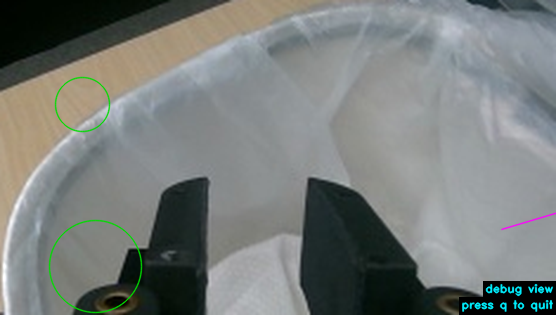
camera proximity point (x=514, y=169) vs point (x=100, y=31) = point (x=514, y=169)
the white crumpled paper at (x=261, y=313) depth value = 0.246 m
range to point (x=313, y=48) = 0.223 m
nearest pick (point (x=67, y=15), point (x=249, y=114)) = point (x=249, y=114)
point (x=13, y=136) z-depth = 0.483 m
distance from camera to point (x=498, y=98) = 0.210 m
